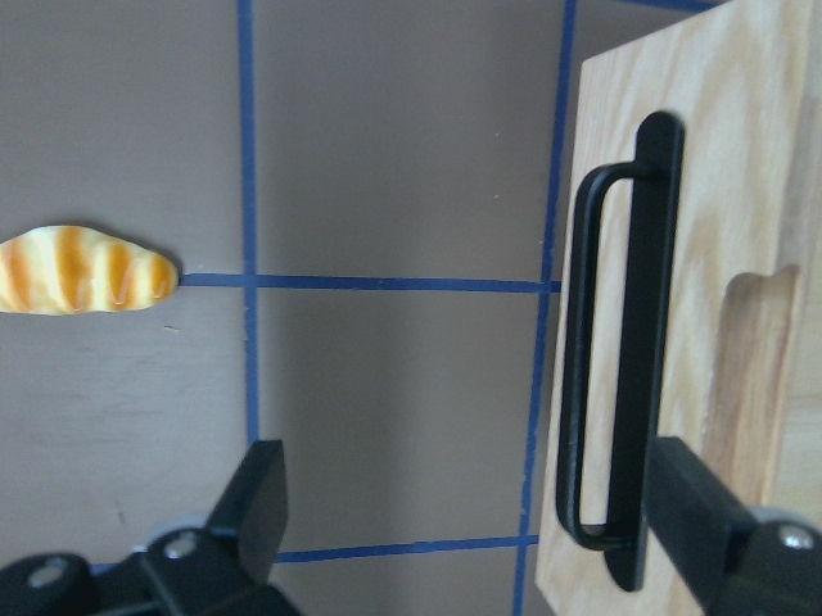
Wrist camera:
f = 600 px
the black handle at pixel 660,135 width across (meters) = 0.05
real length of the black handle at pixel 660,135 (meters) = 0.20
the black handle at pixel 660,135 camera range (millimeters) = 294
